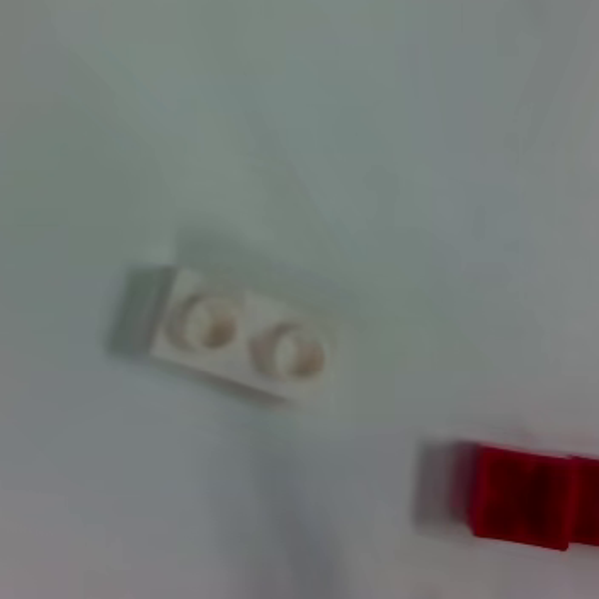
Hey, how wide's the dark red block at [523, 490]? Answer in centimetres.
Probably around 1.8 centimeters.

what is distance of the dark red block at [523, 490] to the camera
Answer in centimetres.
18.5 centimeters.

